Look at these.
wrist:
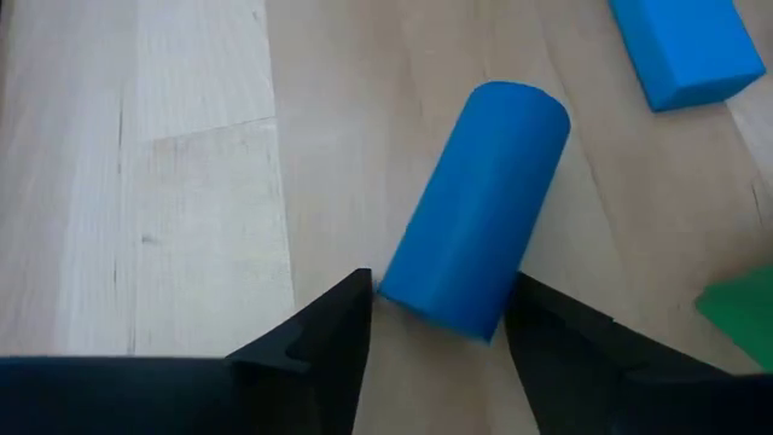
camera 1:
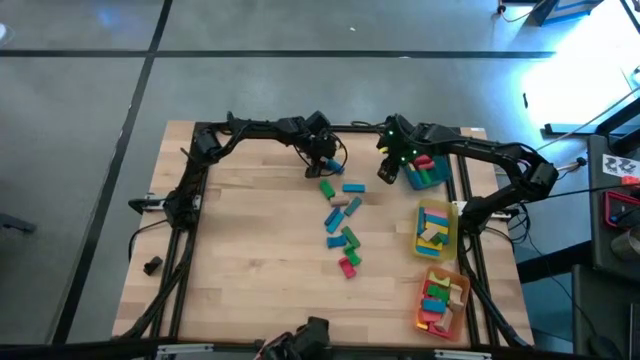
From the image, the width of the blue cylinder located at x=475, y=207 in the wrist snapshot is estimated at 27 millimeters.
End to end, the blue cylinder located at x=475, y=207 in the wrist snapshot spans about 59 millimeters.
